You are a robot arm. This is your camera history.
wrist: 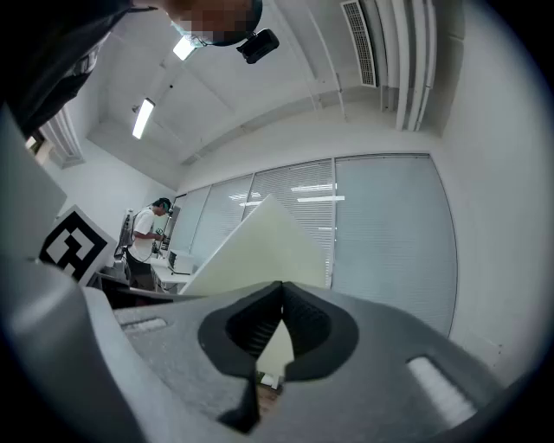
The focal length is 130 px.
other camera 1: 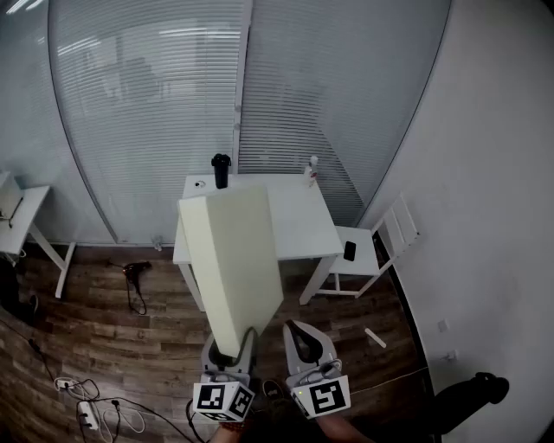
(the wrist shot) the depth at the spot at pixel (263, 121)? ~2.36 metres.
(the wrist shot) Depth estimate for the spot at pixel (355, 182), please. ~1.18 metres.
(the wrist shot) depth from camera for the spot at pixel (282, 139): ~1.98 metres.
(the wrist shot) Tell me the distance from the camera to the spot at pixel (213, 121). ~2.42 metres.
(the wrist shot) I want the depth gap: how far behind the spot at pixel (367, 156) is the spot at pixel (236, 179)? ~0.95 metres.
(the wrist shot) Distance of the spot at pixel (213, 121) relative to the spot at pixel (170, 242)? ~3.04 metres.
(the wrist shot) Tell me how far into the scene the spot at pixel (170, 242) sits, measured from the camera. ~2.67 metres.
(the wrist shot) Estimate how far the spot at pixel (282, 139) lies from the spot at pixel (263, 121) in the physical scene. ~0.89 metres.
